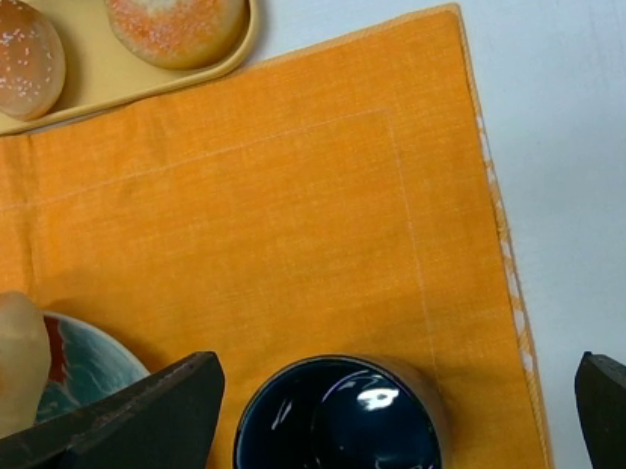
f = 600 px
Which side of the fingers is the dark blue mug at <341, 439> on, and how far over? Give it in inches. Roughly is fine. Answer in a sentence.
Centering the tool tip on the dark blue mug at <341, 439> calls for a sideways translation of 1 inch to the left.
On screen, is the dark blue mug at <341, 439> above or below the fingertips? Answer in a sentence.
The dark blue mug at <341, 439> appears below the fingertips in the picture.
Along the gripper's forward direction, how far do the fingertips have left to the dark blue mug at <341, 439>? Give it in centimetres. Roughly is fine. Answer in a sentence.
Moving straight along its axis, the tool tip reaches the level of the dark blue mug at <341, 439> after 6 centimetres.
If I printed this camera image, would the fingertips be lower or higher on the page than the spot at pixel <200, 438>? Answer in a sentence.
The fingertips are higher in the camera image.
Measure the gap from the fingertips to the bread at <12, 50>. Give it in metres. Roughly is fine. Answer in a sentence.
The bread at <12, 50> sits 0.33 metres from the gripper's fingertips.
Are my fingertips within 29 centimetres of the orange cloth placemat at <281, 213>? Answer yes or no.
yes
